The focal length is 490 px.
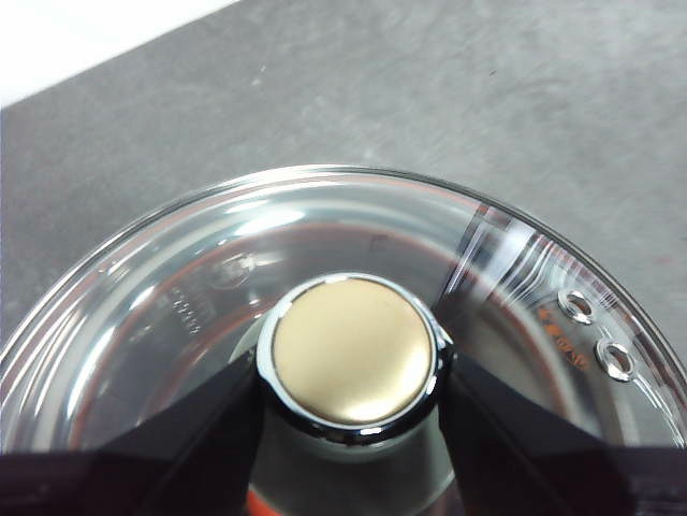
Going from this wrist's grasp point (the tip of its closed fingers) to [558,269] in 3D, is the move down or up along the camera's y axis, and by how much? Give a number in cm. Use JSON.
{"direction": "up", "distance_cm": 2.3}

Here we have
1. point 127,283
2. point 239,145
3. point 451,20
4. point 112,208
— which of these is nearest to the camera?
point 127,283

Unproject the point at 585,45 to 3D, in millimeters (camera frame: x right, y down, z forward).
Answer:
(271, -246, 566)

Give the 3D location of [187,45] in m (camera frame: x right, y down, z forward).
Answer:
(-0.182, -0.237, 0.545)

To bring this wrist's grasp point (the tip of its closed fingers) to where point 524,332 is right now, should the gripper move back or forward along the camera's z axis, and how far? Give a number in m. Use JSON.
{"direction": "forward", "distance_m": 0.050}

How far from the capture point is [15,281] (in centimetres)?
38.4

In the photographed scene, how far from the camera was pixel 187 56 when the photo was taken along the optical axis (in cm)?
53.4

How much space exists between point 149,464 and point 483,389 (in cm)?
6.4

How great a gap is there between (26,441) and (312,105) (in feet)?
1.34

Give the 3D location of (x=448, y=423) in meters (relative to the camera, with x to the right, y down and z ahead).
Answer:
(0.022, 0.038, 0.112)

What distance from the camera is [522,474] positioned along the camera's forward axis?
79mm

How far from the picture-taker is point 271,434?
116 mm

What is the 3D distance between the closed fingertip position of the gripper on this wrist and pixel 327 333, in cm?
2.5

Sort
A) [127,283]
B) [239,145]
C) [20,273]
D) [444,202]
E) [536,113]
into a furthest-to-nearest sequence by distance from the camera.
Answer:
[536,113]
[239,145]
[20,273]
[444,202]
[127,283]

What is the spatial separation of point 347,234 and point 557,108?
1.292 feet

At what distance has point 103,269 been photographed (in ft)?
0.59

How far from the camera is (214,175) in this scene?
44.1 centimetres

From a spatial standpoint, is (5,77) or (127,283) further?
(5,77)

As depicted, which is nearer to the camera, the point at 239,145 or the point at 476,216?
the point at 476,216

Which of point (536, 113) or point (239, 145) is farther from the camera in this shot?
point (536, 113)

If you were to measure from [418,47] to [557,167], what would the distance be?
0.708 ft

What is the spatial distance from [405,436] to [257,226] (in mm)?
123

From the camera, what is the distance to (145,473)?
0.219ft

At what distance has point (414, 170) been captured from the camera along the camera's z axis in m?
0.45

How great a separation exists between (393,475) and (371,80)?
47.4cm

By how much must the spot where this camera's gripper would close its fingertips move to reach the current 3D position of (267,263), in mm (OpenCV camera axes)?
(-35, -25, 73)

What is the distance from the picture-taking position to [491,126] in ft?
1.60
